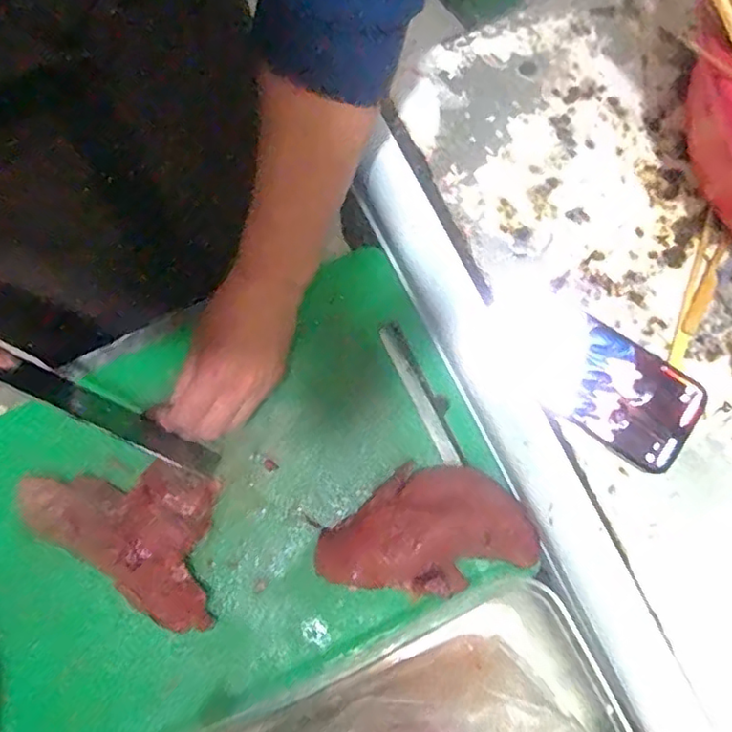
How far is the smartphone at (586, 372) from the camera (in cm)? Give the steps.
Opposite edges: (492, 309), (690, 435)
Physical size across the line of sight ≈ 18.0 cm
Size in the image = sqrt((690 - 492)^2 + (435 - 309)^2) = 235 px
Focal length ≈ 600 px
Depth = focal length * physical size / size in the image = 600 * 18.0 / 235 = 46.0 cm
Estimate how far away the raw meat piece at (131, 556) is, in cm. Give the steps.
Opposite edges: (16, 499), (216, 499)
Physical size across the line of sight ≈ 16.5 cm
Size in the image = 216 - 16 = 200 px
Depth = focal length * physical size / size in the image = 600 * 16.5 / 200 = 49.5 cm
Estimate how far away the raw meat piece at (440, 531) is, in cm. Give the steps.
Opposite edges: (320, 533), (539, 539)
Physical size across the line of sight ≈ 17.7 cm
Size in the image = sqrt((539 - 320)^2 + (539 - 533)^2) = 219 px
Depth = focal length * physical size / size in the image = 600 * 17.7 / 219 = 48.5 cm
